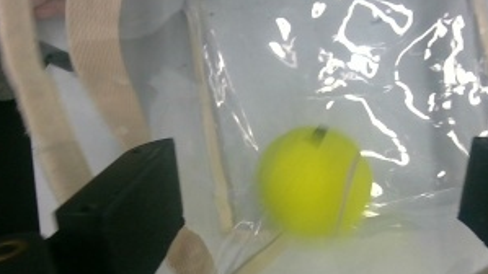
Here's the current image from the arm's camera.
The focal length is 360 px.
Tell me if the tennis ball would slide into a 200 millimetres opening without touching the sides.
yes

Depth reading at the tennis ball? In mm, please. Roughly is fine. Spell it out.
two hundred seventy-seven millimetres

